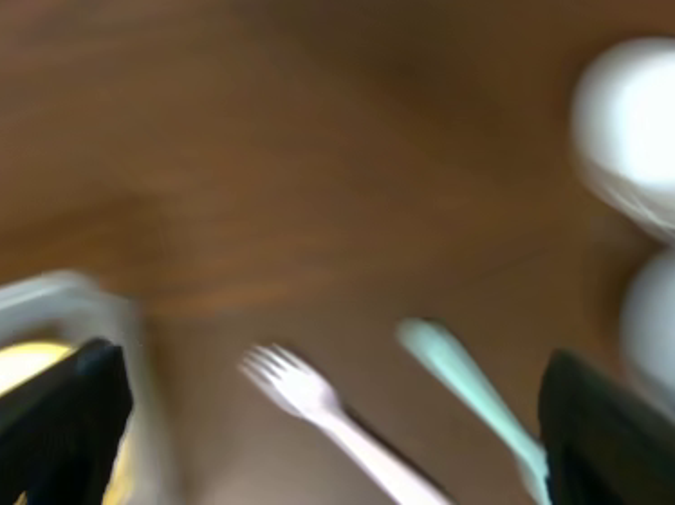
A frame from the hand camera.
For alignment with the pale blue-green spoon, the direction of travel is right.
Counting only the direction the gripper points, the pale blue-green spoon is ahead of the jaw tips by 9.1 inches.
The arm's lateral step to align the jaws with the white fork is 0.9 inches left.
In this image, the depth of the white fork is roughly 14.9 inches.
